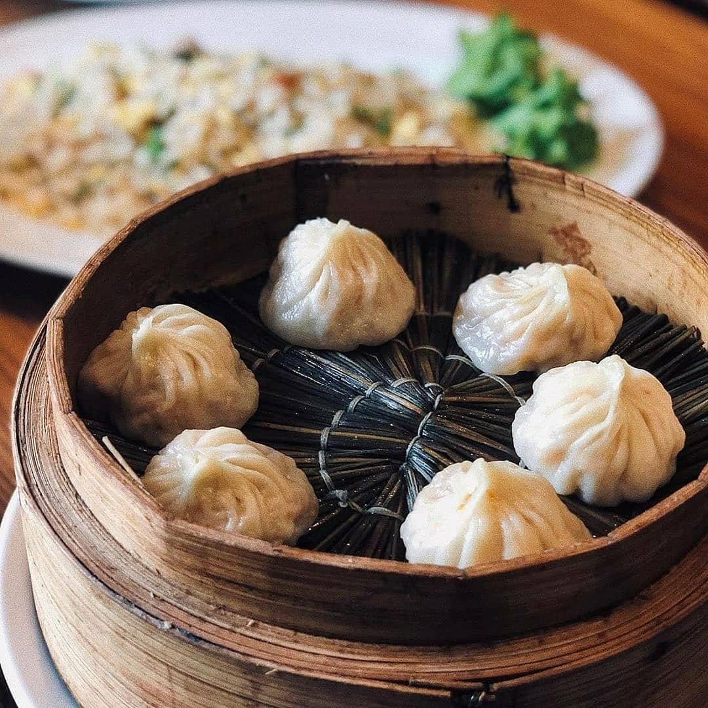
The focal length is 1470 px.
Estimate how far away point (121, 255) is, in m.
0.426
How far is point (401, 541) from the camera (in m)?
0.382
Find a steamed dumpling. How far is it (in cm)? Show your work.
Pixel: (487, 516)
Opposite edges: (404, 522), (576, 516)
Span in the image = √((576 − 404)² + (522 − 516)²) = 172 px
Real span ≈ 4.3 cm
Distance from the camera = focal length × real span / span in the image = 1470 × 4.3 / 172 = 36.8 cm
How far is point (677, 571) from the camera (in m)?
0.372
